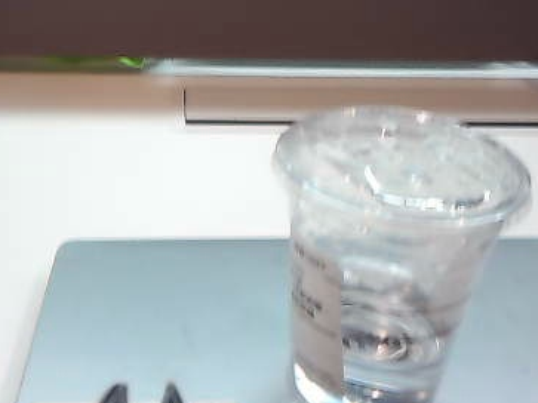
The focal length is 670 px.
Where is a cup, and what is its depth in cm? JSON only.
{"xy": [403, 196], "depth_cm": 24.1}
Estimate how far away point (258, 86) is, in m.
0.720
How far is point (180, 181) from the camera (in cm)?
52.7
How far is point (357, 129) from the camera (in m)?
0.278
